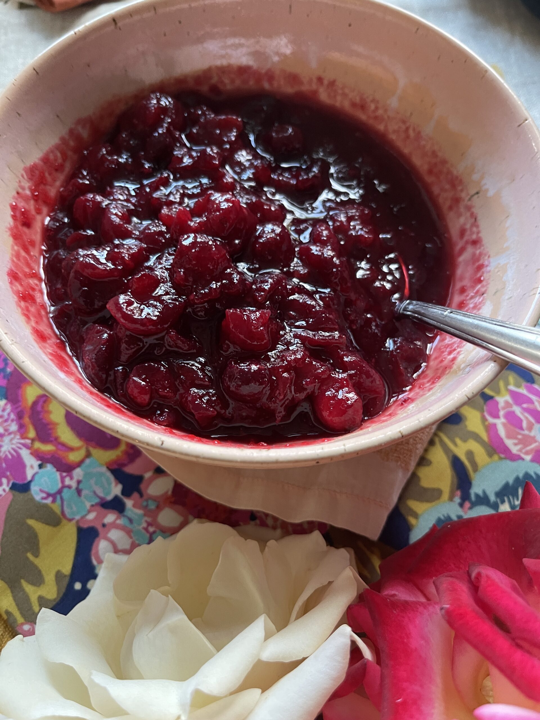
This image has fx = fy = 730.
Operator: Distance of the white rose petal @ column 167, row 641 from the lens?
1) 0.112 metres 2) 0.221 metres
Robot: 2)
